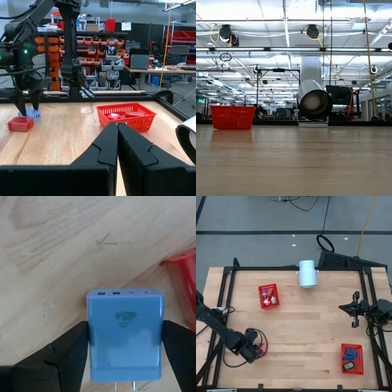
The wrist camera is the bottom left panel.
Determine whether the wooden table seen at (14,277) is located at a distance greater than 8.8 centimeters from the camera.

Yes.

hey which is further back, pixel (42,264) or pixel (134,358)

Pixel (42,264).

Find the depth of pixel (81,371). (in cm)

About 8.9 centimeters.

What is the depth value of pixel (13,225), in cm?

About 11.9 centimeters.

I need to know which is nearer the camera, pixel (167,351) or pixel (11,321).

Pixel (167,351).

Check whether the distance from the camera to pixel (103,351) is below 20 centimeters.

Yes.

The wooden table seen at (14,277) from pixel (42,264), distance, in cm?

About 2.3 centimeters.

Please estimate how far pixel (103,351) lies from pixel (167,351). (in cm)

About 3.6 centimeters.

